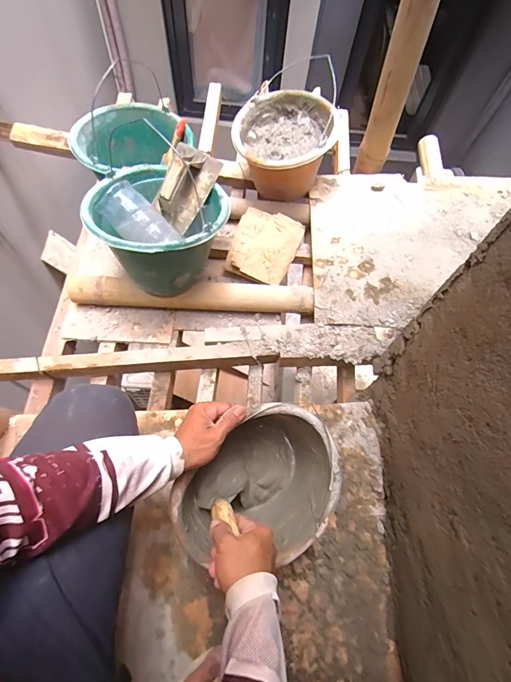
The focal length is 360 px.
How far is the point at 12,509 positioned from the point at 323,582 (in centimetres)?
53.1

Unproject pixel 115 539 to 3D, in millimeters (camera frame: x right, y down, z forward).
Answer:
(-172, 244, 447)

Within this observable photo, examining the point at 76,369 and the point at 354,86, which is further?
the point at 354,86

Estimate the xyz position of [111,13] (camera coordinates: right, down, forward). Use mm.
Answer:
(-665, -1512, 1680)

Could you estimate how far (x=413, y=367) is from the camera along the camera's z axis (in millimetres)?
564

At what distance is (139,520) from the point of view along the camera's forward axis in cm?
67.6

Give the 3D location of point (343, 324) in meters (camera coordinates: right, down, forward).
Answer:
(0.190, -0.035, 0.782)

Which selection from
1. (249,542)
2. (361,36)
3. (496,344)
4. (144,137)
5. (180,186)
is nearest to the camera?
(496,344)

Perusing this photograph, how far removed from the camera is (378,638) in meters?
0.61

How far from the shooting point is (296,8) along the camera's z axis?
1.63 metres

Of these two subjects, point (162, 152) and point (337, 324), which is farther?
point (162, 152)

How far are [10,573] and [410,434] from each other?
1.799 ft

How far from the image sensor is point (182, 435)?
0.49 metres

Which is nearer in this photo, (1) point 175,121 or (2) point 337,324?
(2) point 337,324

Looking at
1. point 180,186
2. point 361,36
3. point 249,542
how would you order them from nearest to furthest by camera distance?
point 249,542 < point 180,186 < point 361,36

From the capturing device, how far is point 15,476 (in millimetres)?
364

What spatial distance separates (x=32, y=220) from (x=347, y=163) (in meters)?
1.19

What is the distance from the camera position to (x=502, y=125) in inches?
76.98

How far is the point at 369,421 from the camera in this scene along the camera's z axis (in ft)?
2.44

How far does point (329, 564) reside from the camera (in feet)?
2.13

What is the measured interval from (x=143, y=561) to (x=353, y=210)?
0.89 meters

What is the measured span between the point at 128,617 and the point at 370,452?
521 mm

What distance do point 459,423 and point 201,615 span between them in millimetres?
534
